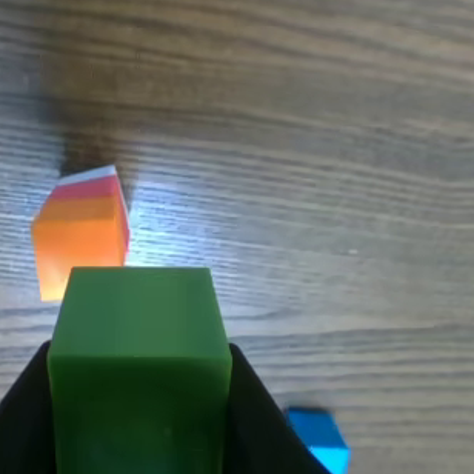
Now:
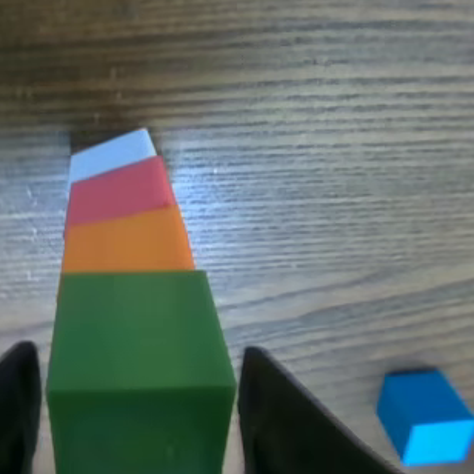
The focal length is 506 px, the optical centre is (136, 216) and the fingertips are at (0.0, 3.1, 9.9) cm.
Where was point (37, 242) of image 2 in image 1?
[23, 239]
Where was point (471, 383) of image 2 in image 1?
[357, 432]
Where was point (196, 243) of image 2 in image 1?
[142, 262]
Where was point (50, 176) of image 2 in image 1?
[42, 190]
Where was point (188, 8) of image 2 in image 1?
[155, 90]
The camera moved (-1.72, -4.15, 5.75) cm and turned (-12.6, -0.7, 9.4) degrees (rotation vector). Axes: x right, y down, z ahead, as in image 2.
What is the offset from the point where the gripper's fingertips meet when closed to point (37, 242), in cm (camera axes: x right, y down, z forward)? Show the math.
In image 1: (23, 239)
Lens distortion: small
With the camera's turn undone = (23, 239) rotated by (12.6, 0.7, -9.4) degrees = (24, 145)
Disparity in y = 145 − 242 = -97 px
Pixels from centre = 145 − 216 = -71 px
Depth = (focal length × move down − pixels from centre × move ahead) / disparity = (506 × (-4.15) − (-71) × 5.75) / (-97) = (-2099.9 − (-408.25)) / (-97) = -1691.65 / (-97) = 17.4 cm
Right of the camera = (x − centre x) × depth / focal length = (37 − 136) × 17.4 / 506 = -3.4 cm
Down from the camera = (y − centre y) × depth / focal length = (242 − 216) × 17.4 / 506 = 0.9 cm
Offset = (right, down, depth) − fingertips = (-3.4, 0.9, 17.4) − (0.0, 3.1, 9.9) = (-3.4, -2.2, 7.5) cm
Would closing now pinch that exact spot? no
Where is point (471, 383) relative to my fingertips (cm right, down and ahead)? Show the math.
In image 1: (357, 432)
Lens distortion: small
With the camera's turn undone = (357, 432) rotated by (12.6, 0.7, -9.4) degrees = (373, 275)
Disparity in y = 275 − 383 = -108 px
Pixels from centre = 275 − 216 = 59 px
Depth = (focal length × move down − pixels from centre × move ahead) / disparity = (506 × (-4.15) − 59 × 5.75) / (-108) = (-2099.9 − 339.25) / (-108) = -2439.15 / (-108) = 22.6 cm
Right of the camera ≈ 15.2 cm
Down from the camera ≈ 7.6 cm
Offset = (right, down, depth) − fingertips = (15.2, 7.6, 22.6) − (0.0, 3.1, 9.9) = (15.2, 4.5, 12.7) cm
Would closing now pinch that exact spot? no
